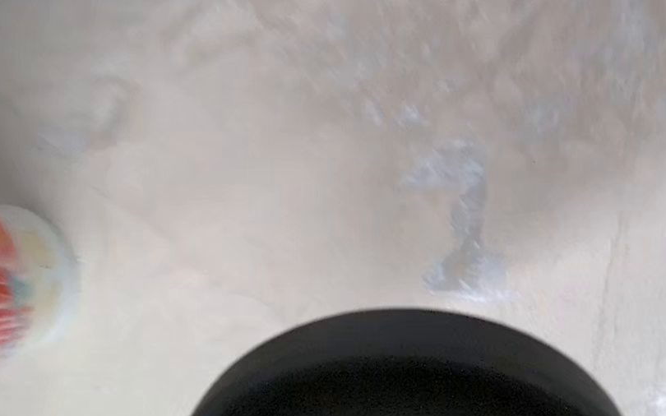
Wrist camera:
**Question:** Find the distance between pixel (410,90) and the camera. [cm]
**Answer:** 21.4 cm

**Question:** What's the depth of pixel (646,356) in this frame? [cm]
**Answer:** 19.2 cm

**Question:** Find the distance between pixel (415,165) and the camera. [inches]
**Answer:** 8.4 in

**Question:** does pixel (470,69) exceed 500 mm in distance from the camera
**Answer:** no

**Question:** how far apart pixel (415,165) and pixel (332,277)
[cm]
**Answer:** 5.3 cm

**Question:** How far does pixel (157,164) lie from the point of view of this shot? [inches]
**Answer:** 9.5 in

